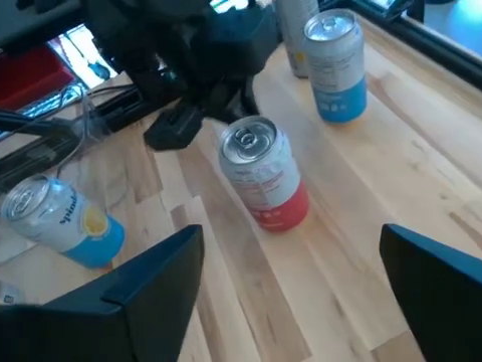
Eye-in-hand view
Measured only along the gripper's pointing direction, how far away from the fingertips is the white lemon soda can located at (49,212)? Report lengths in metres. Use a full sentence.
The white lemon soda can located at (49,212) lies ahead of the gripper tips, along the gripper axis, by 0.19 metres.
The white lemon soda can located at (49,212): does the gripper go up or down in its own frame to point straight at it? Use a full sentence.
In gripper coordinates, the vertical direction toward the white lemon soda can located at (49,212) is down.
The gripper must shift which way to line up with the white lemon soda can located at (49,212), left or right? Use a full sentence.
To bring the tool in line with the white lemon soda can located at (49,212), nudge it left.
